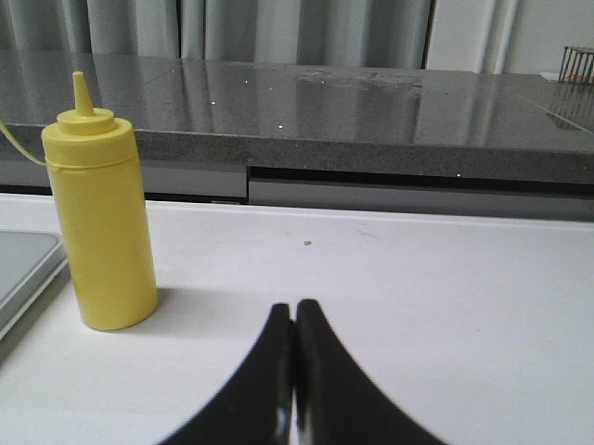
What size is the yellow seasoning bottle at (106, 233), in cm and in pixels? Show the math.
Real size ≈ 19.7 cm
Opposite edges: (75, 73), (125, 326)
Size in pixels = sqrt((125 - 75)^2 + (326 - 73)^2) = 258 px
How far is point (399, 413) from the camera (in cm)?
6.9
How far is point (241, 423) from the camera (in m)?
0.065
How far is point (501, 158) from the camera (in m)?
0.551
